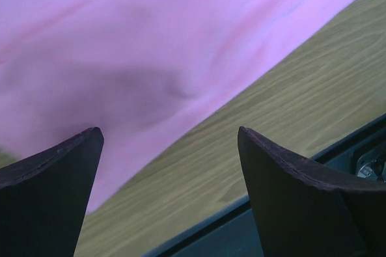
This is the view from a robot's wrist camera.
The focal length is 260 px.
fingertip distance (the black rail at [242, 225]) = 0.20 meters
